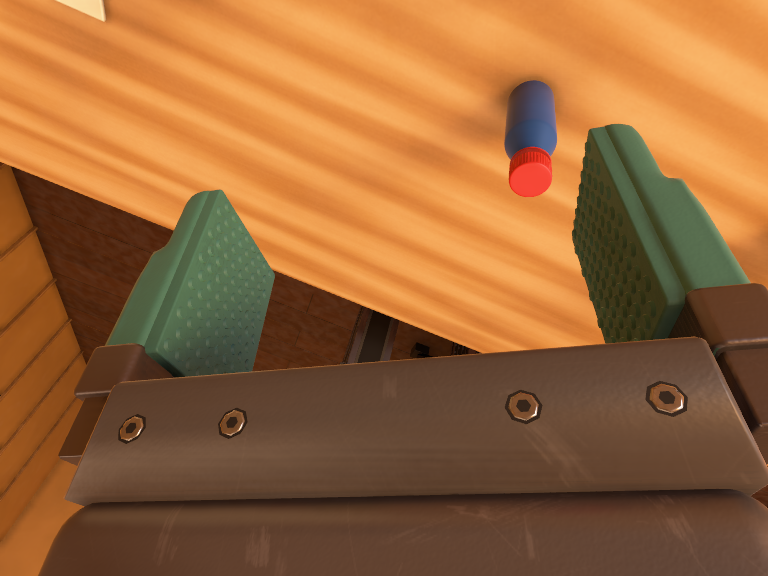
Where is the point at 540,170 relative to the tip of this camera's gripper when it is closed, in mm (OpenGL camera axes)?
(82, 44, -122)

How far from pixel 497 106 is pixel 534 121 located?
2.69 inches

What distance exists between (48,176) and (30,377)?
2.281 metres

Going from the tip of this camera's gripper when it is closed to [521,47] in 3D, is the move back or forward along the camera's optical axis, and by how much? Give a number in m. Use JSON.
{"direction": "forward", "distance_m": 0.170}

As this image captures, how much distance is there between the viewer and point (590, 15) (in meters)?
0.279

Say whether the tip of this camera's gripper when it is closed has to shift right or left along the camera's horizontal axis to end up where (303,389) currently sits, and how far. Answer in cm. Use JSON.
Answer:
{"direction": "left", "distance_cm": 1.8}

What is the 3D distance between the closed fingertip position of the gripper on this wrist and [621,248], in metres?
0.058

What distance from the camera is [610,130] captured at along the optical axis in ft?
0.337

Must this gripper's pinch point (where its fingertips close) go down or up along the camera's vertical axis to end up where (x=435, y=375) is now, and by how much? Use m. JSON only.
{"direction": "down", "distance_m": 0.034}

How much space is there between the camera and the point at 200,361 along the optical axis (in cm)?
10.6

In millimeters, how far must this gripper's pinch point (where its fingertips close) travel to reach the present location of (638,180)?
60

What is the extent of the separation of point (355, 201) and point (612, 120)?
0.221 metres

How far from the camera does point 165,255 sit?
0.109 metres

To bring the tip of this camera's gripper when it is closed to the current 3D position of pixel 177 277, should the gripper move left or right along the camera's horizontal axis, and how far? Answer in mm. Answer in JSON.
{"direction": "left", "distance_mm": 54}

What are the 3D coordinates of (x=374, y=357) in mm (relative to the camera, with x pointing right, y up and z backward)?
(-19, -136, -878)

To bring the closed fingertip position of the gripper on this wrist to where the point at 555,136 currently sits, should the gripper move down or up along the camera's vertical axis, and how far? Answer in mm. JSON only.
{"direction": "up", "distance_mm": 72}

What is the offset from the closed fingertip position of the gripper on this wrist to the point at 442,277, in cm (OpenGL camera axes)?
(5.6, -1.0, -34.5)

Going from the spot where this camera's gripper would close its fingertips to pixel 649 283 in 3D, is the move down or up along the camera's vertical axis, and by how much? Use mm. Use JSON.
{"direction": "down", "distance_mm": 20}

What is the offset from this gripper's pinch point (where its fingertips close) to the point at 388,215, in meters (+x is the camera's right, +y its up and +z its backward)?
(-0.001, 0.048, -0.300)

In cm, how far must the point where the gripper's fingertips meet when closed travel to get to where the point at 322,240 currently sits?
35.2
